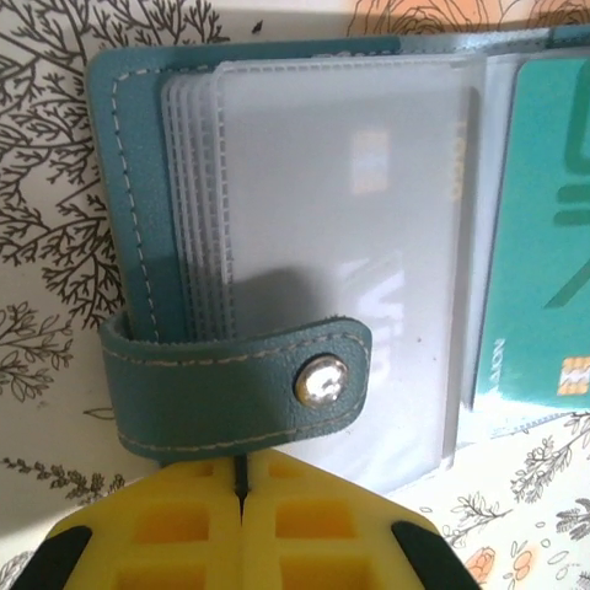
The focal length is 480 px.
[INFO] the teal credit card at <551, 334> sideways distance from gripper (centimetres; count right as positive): +7.7
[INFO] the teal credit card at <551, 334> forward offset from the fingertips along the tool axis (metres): 0.032
